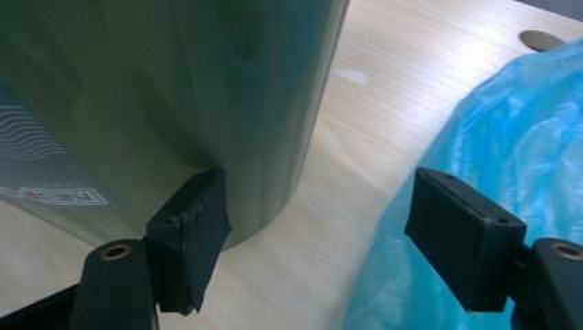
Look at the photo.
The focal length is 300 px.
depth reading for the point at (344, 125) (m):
0.234
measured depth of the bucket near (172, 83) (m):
0.078
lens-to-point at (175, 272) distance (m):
0.064
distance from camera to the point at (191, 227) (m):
0.067
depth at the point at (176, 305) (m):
0.067
